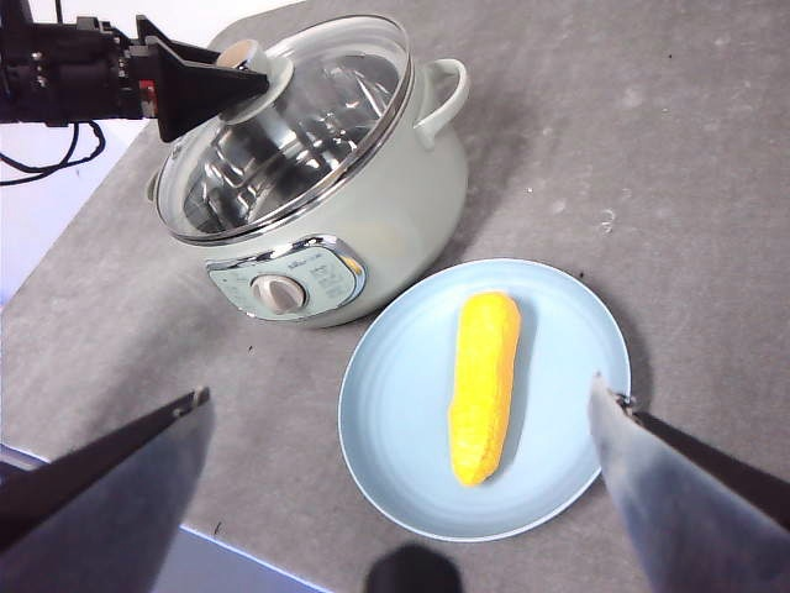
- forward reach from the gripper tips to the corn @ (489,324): 22.1 cm
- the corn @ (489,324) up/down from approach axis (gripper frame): Down by 7.9 cm
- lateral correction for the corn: Right
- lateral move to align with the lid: Left by 13.6 cm
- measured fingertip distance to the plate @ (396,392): 28.0 cm
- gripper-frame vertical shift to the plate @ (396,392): Down by 14.3 cm
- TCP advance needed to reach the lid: 42.0 cm
